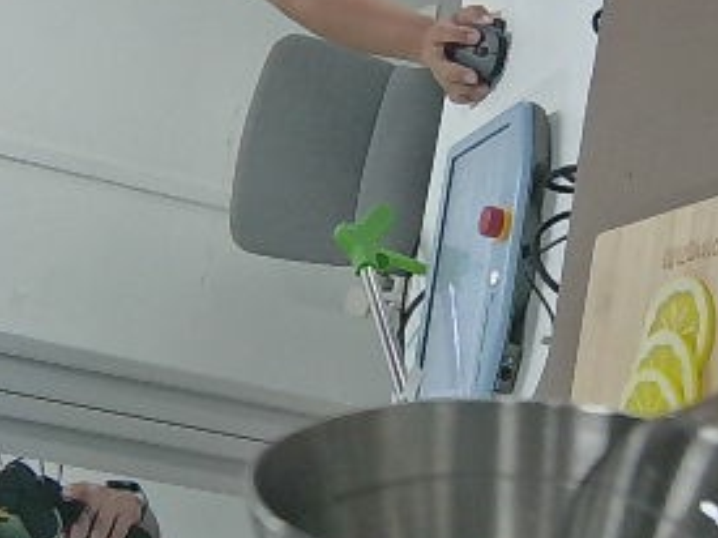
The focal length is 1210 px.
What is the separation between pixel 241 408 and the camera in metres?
0.663

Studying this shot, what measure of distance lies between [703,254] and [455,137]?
858 mm

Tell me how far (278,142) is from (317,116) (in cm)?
9.2

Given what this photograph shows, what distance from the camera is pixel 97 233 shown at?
259.1 cm

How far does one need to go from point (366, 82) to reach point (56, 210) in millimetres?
728

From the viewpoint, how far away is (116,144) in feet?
8.618

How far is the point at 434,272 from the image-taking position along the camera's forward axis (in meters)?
1.265

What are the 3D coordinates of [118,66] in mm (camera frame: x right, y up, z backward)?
(-523, 442, -2653)

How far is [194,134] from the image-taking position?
2675mm

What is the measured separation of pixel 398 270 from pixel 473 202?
0.189m

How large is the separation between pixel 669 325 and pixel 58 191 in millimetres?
2177

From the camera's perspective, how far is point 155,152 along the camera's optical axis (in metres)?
2.646

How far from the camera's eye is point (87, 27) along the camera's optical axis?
2647mm

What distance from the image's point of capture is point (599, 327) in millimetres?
644

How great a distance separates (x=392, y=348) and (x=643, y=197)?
0.581m

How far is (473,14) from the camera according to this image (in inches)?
52.93

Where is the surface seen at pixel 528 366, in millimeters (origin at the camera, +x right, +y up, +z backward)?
(143, -82, -1017)

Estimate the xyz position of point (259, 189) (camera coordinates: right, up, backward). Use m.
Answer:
(-0.190, 0.154, -2.336)
